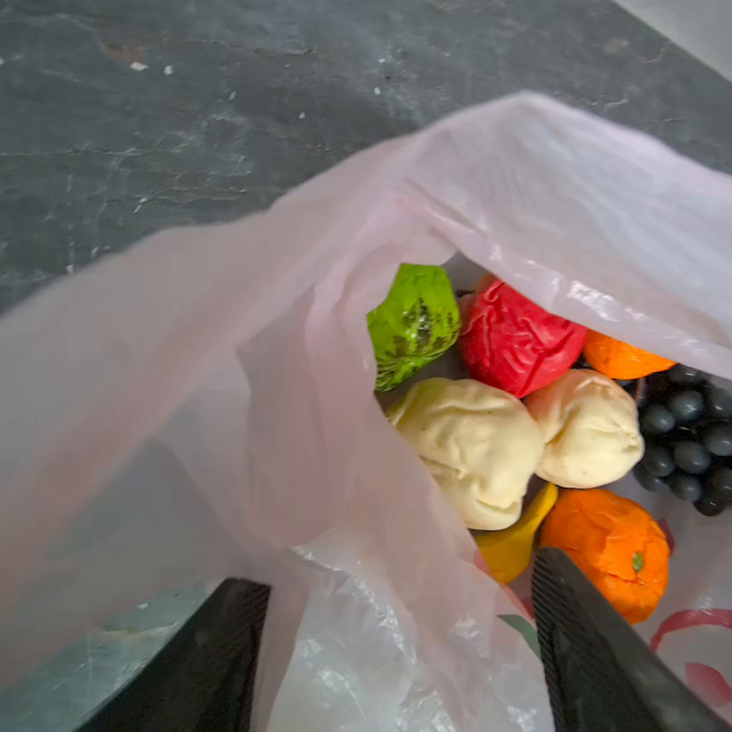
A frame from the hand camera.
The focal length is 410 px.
> Which direction should the orange at pixel (606, 532) be nudged, left or right, to bring it sideways toward the green ball in the picture?
left
> To approach the orange at pixel (606, 532) from the side away from the green ball, do I come in from the right or left, in the camera view?
right
> If you index the photo as a matrix with rows counted from the top, does the orange at pixel (606, 532) sit in an earlier row than the green ball?
no
